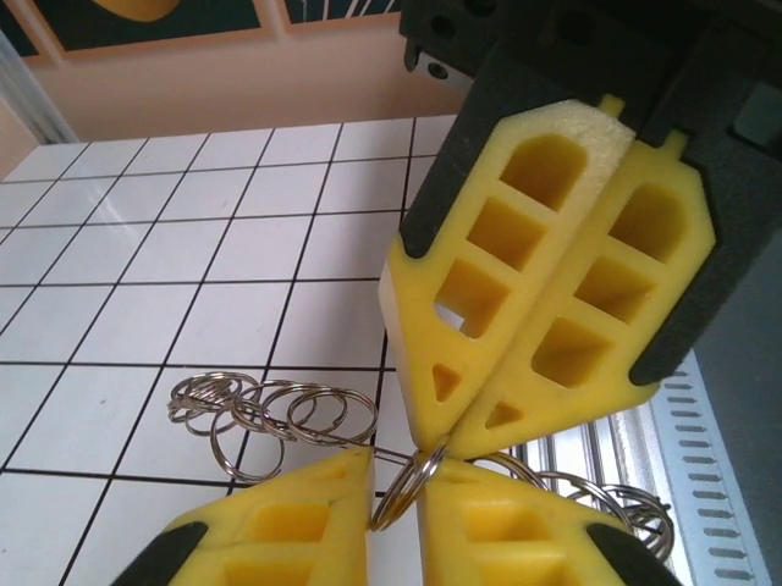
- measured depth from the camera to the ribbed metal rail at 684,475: 30.9 cm
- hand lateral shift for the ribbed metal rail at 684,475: 18.9 cm right
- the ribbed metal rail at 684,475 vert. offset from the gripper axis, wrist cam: 16.9 cm down
